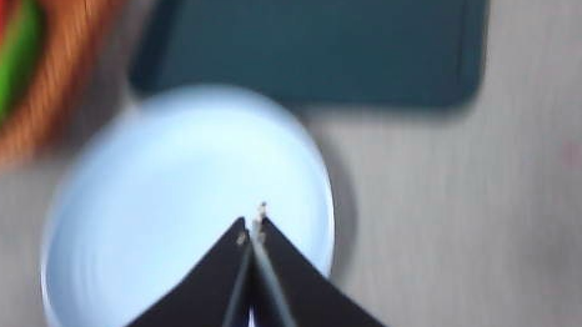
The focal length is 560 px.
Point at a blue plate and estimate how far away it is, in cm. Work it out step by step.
Pixel: (186, 200)
Edge pixels: (42, 241), (324, 163)
Size in the image = √((324 − 42)² + (241 − 163)²) = 293 px
Real size ≈ 20.3 cm
Depth = focal length × real size ÷ size in the image = 560 × 20.3 ÷ 293 = 38.8 cm
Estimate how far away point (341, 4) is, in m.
0.43
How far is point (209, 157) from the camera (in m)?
0.41
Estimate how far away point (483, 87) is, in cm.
36.6
